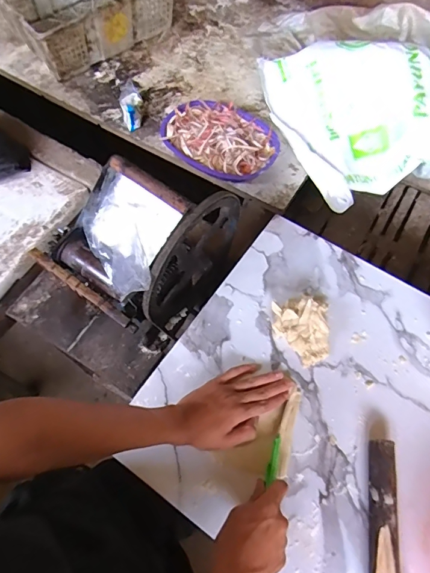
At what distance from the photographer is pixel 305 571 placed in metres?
0.518

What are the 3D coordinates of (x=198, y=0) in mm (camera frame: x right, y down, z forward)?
(-58, -1001, 1427)

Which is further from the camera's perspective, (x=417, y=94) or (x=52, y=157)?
(x=52, y=157)

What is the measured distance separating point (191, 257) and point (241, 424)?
28.8cm

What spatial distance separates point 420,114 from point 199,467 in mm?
896

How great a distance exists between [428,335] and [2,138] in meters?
1.064

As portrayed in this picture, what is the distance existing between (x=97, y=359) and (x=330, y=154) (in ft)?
2.419

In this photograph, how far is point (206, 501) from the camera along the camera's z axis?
0.550 m

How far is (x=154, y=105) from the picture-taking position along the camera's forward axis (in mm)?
1179

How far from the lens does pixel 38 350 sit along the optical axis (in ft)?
4.835

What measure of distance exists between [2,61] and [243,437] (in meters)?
1.321

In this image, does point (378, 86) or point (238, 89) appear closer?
point (378, 86)

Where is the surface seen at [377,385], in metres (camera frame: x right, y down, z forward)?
(0.247, 0.151, 0.622)

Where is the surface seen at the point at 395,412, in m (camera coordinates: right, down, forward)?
(0.269, 0.187, 0.606)

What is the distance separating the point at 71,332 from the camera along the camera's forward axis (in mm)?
907

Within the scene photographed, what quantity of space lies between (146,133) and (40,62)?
1.505 ft

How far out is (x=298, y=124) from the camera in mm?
1062

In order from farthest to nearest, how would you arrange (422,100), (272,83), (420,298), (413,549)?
(272,83), (422,100), (420,298), (413,549)

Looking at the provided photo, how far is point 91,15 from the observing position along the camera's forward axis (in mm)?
1133

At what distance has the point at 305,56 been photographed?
3.338 ft

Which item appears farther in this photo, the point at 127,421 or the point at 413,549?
the point at 413,549

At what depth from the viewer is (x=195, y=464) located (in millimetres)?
570

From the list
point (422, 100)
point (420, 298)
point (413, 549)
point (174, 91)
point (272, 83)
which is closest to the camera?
point (413, 549)
